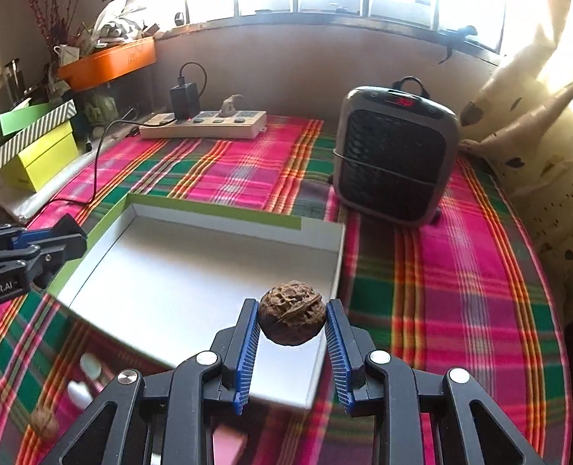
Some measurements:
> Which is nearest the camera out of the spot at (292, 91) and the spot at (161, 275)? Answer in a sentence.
The spot at (161, 275) is nearer.
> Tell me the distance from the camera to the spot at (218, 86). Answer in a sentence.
It's about 54.9 cm away.
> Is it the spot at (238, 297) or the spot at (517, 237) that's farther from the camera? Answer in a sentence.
I think the spot at (517, 237).
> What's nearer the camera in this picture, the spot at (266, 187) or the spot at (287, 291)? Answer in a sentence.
Pretty sure it's the spot at (287, 291).
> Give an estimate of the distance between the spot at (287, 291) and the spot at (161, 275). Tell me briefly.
About 16.2 cm, straight-line.
